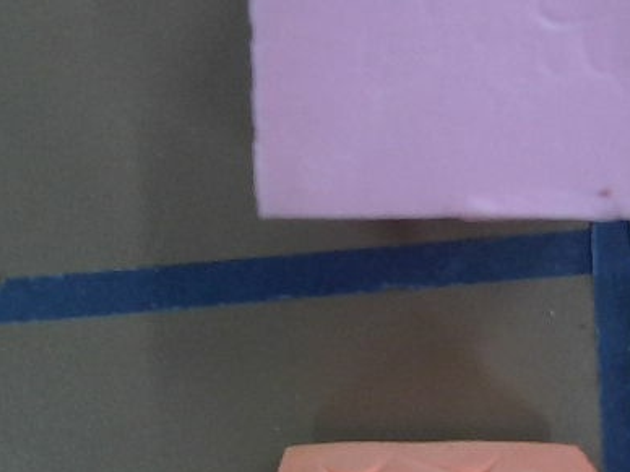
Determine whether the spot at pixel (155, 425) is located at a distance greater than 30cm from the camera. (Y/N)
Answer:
N.
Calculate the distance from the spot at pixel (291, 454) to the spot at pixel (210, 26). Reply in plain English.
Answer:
Around 8.8cm, point to point.
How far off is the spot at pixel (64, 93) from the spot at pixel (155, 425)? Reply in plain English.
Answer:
Just about 7.4cm.
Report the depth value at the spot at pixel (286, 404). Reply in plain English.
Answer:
Depth: 16.7cm.
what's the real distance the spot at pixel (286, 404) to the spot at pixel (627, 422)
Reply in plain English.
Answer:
approx 7.5cm
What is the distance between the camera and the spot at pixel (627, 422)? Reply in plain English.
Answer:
Depth: 16.1cm.
